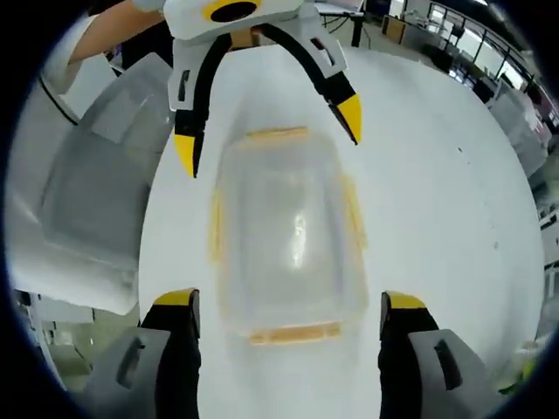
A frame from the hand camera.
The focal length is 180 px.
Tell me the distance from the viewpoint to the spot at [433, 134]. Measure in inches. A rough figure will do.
10
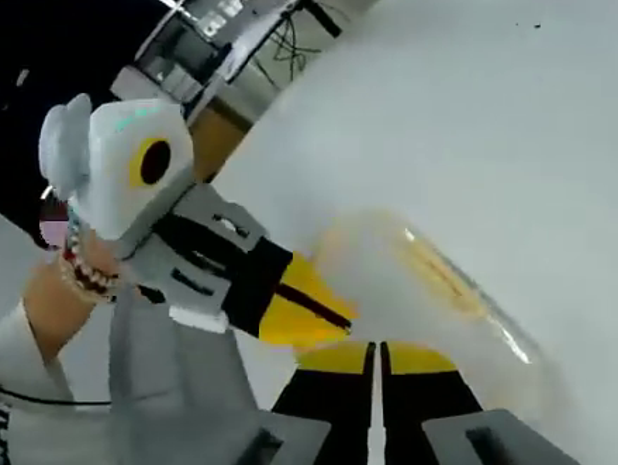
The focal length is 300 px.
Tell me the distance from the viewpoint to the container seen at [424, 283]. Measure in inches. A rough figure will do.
9
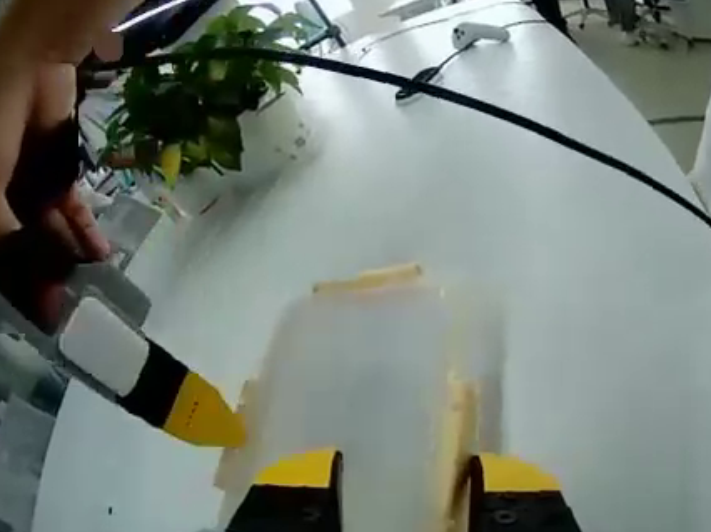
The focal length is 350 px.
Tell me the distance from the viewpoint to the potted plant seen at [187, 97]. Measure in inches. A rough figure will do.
18
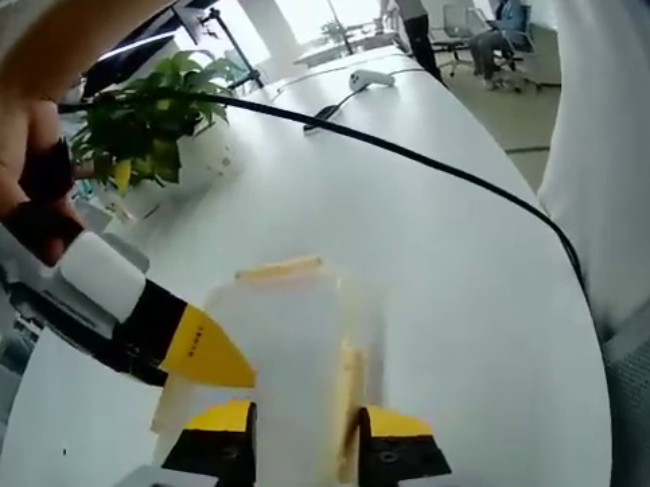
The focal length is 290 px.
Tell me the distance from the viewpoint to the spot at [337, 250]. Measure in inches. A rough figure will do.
11
